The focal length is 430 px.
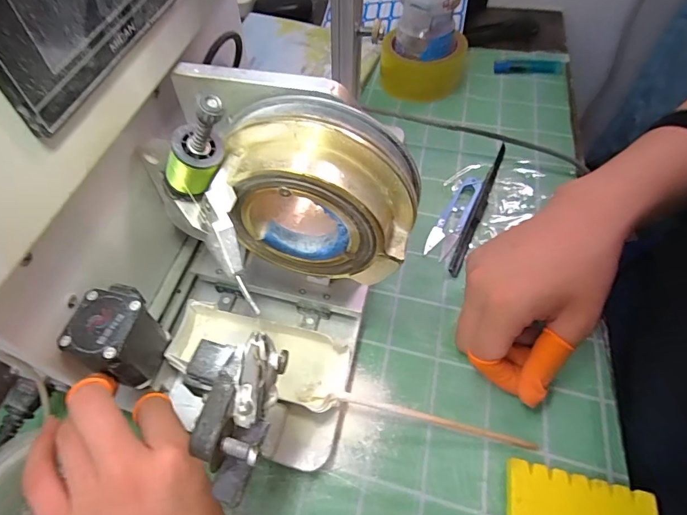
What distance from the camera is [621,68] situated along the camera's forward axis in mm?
680

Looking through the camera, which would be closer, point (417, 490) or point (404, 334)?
point (417, 490)

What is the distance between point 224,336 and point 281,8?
52.0cm

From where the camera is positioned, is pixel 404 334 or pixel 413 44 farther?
pixel 413 44

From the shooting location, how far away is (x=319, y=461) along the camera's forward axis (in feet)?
0.968

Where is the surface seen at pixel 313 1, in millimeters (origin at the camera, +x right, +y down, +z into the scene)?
(-50, -416, 674)

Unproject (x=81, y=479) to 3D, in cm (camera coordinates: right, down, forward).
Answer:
(-13.3, 11.2, 21.1)

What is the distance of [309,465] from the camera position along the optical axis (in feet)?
0.964

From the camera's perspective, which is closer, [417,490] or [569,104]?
[417,490]

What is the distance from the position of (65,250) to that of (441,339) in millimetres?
284

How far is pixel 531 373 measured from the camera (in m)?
0.323

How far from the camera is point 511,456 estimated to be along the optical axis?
1.050 feet

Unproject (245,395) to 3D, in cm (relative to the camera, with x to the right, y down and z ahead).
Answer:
(-4.8, 6.6, 20.9)

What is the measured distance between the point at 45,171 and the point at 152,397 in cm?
15.3

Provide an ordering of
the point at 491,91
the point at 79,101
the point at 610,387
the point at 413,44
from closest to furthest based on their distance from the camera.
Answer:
the point at 79,101 → the point at 610,387 → the point at 413,44 → the point at 491,91

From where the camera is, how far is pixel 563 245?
12.17 inches

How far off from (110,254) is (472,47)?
1.715 feet

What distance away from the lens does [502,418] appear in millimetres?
333

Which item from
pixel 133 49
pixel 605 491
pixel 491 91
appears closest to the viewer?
pixel 133 49

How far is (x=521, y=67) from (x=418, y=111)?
146mm

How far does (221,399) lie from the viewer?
0.204 m

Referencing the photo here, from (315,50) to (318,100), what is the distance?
0.404 meters

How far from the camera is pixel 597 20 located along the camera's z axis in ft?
2.118
